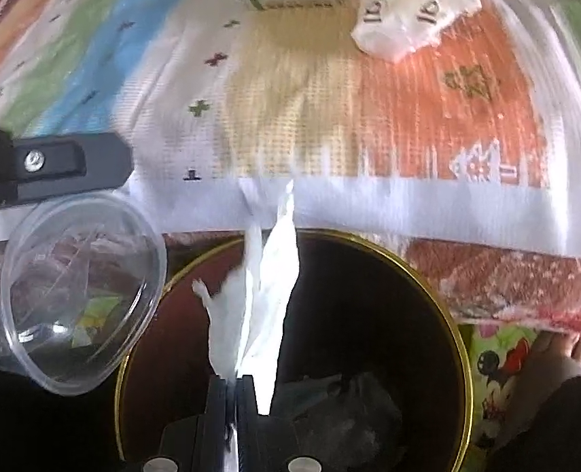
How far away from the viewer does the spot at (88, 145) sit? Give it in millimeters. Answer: About 115 mm.
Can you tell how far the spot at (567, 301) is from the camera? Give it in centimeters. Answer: About 26.7 cm.
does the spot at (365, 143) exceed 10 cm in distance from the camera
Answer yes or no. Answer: Yes.
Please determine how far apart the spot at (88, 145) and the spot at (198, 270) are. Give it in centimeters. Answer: About 20.0 cm.
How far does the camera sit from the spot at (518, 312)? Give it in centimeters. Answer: About 30.3 cm.
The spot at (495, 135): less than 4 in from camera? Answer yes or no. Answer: No.
